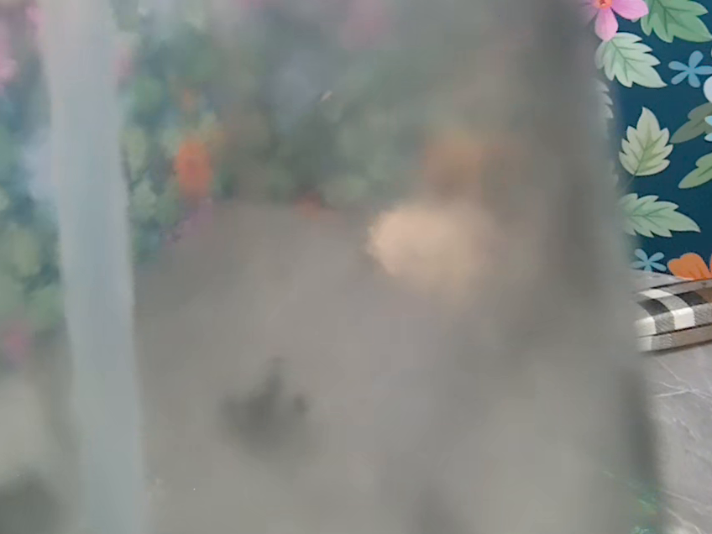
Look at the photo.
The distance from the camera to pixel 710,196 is 66.6 cm.
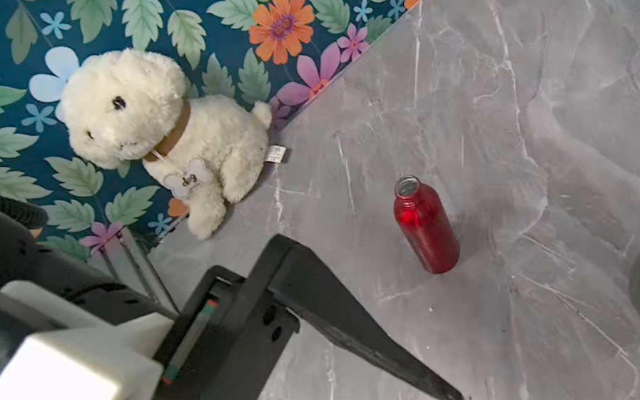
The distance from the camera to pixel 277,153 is 70.2 cm.
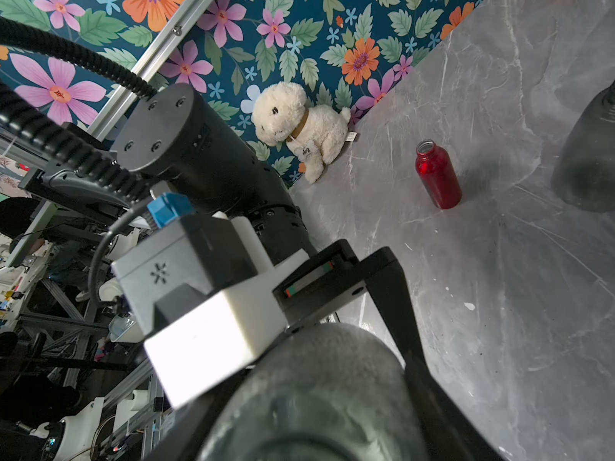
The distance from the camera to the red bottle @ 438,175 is 37.0 cm.
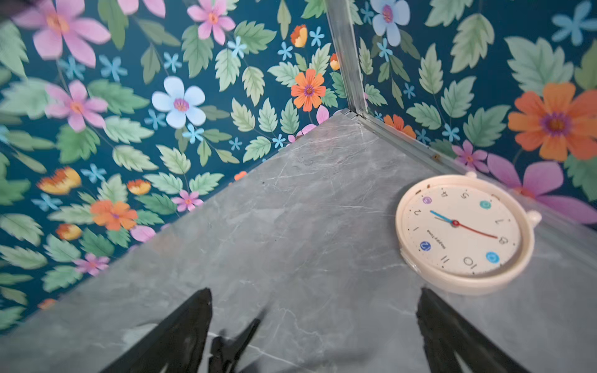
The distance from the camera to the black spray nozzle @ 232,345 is 25.3 cm.
